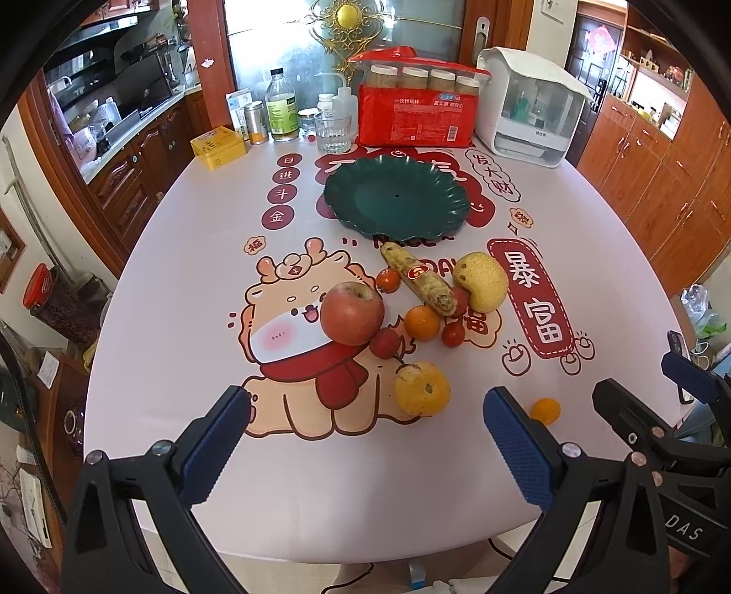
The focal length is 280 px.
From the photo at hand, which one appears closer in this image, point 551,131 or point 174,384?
point 174,384

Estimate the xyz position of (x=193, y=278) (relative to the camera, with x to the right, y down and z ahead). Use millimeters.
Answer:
(-251, -46, 360)

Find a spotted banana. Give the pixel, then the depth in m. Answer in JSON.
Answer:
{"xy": [421, 280], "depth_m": 0.312}

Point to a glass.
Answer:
[334, 130]

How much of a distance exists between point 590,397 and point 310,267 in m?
0.42

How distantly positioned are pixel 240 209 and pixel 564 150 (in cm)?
79.9

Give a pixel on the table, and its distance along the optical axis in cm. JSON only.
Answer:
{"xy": [183, 283], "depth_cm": 35.6}

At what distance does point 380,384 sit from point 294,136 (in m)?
0.62

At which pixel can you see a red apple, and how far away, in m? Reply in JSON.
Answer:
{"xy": [352, 312], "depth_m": 0.275}

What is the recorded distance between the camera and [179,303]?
33.8cm

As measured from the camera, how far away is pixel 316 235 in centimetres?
40.3

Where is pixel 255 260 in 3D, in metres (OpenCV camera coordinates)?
(-0.154, -0.071, 0.377)

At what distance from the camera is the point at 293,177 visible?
0.49m

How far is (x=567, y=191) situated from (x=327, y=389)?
719mm

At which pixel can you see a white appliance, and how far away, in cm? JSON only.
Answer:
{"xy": [532, 105], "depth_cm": 44.9}

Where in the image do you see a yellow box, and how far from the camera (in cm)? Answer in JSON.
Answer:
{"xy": [218, 147], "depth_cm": 50.2}

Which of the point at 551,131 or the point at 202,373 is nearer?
the point at 202,373

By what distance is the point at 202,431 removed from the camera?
0.247ft

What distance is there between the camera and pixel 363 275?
36.4 cm

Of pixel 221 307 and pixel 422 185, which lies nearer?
pixel 221 307

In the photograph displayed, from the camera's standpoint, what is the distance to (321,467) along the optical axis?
24.2cm

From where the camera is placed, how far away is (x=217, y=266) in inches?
14.65

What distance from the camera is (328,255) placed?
382 millimetres
